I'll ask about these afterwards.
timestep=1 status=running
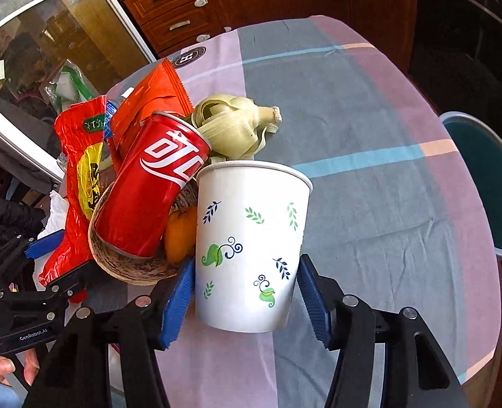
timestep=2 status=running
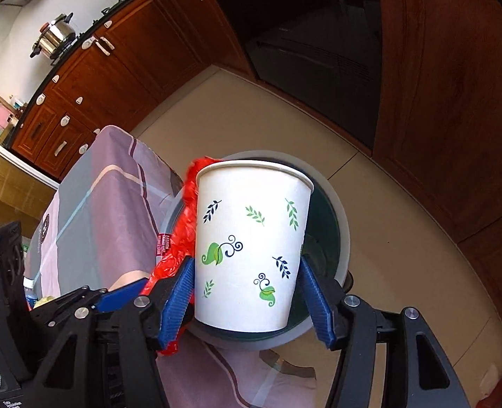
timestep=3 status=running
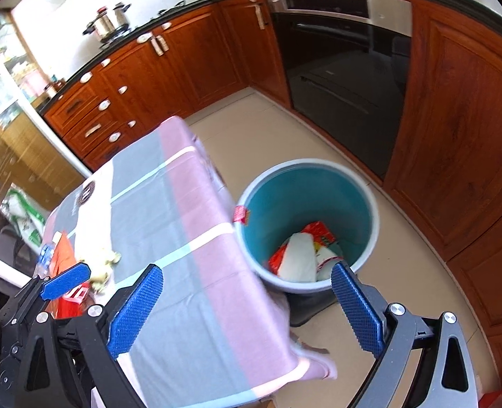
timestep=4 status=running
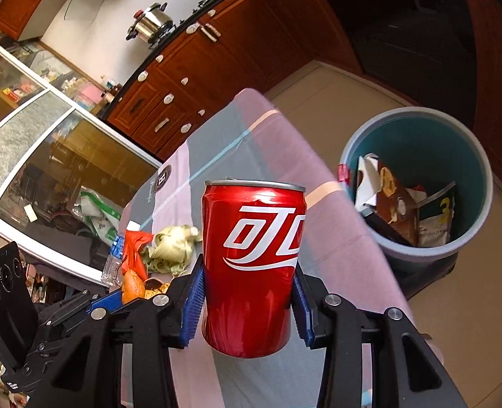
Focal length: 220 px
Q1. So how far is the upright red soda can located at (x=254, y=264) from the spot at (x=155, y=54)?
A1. about 130.7 centimeters

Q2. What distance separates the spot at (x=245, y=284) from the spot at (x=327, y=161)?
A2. about 85.1 centimeters

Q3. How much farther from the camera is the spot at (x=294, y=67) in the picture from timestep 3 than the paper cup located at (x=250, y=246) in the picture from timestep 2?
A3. 66.0 centimeters

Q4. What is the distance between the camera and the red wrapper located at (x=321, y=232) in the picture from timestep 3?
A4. about 52.8 centimeters

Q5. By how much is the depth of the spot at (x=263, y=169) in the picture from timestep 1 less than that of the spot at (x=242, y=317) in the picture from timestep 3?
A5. 11.9 centimeters

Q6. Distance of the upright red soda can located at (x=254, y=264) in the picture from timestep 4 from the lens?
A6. about 8.8 centimeters

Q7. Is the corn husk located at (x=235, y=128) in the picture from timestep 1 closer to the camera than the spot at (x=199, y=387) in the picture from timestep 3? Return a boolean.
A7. true

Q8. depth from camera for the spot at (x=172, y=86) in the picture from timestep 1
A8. about 15.4 centimeters

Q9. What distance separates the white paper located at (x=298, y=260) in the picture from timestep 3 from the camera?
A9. about 47.3 centimeters

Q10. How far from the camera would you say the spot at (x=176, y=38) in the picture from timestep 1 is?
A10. about 89.7 centimeters

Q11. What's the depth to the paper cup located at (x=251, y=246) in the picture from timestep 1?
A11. about 9.4 centimeters

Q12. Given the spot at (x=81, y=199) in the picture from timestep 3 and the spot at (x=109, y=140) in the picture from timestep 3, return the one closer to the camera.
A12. the spot at (x=81, y=199) in the picture from timestep 3

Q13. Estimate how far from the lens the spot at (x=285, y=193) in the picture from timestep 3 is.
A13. about 43.9 centimeters

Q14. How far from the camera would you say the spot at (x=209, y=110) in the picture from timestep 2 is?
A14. about 105.7 centimeters

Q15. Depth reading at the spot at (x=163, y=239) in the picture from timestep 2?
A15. about 26.5 centimeters

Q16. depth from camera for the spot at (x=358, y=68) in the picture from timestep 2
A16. about 35.0 centimeters

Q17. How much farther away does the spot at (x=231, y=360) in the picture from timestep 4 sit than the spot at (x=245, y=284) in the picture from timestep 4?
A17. about 10.4 centimeters

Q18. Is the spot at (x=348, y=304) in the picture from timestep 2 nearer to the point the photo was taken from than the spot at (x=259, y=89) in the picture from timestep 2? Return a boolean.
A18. true

